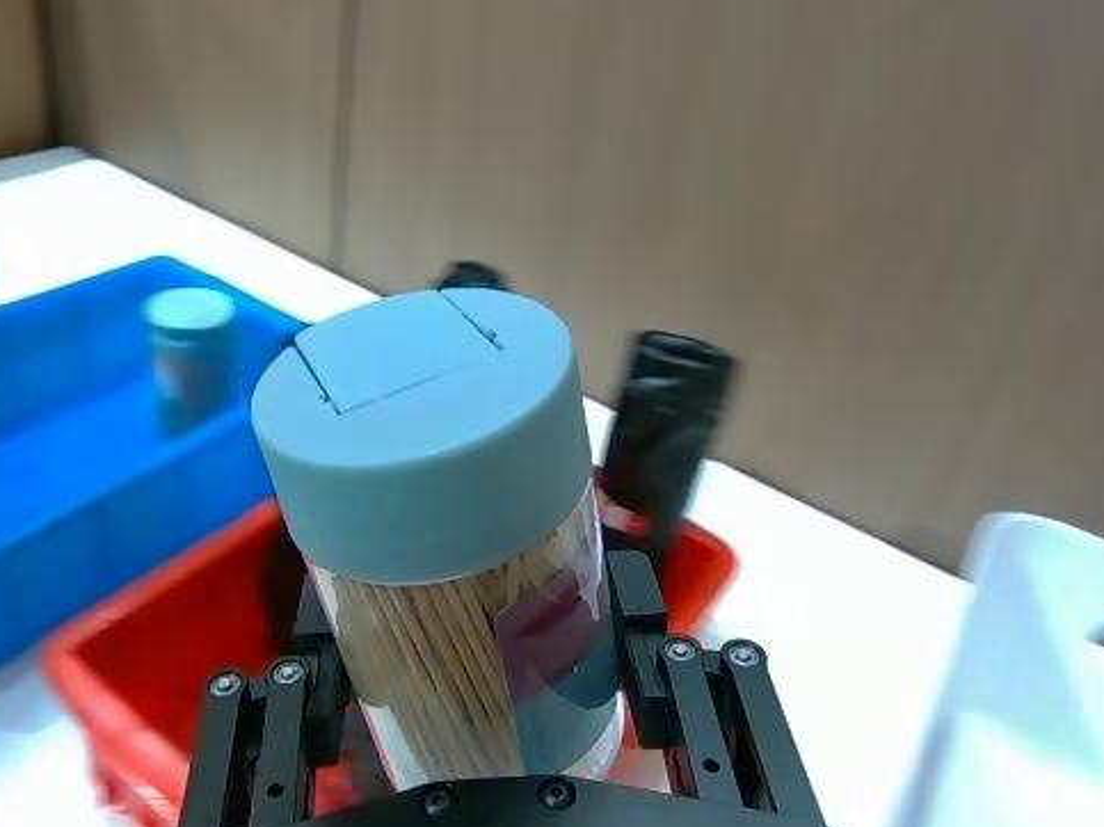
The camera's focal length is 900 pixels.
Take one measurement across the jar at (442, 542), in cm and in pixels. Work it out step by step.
True span ≈ 4.2 cm
Edge pixels: (308, 562), (598, 521)
Span in pixels = sqrt((598 - 308)^2 + (562 - 521)^2) = 293 px
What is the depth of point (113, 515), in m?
0.400
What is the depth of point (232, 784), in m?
0.124
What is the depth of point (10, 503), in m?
0.476
